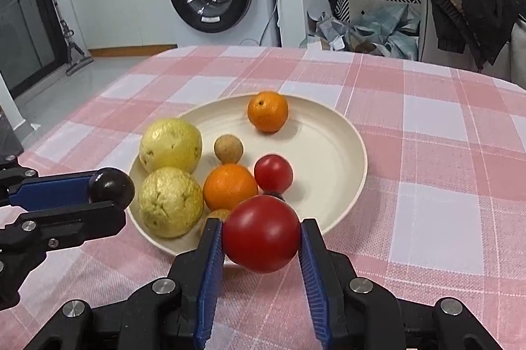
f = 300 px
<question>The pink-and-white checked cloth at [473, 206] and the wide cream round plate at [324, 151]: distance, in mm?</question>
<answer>139 mm</answer>
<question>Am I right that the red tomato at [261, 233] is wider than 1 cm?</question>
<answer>yes</answer>
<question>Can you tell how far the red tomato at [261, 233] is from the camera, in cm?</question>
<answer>10.5 cm</answer>
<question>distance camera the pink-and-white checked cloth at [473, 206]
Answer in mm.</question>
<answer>194 mm</answer>
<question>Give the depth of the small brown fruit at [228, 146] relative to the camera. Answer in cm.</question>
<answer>25.7 cm</answer>
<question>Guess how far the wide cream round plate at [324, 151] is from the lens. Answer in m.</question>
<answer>0.263 m</answer>
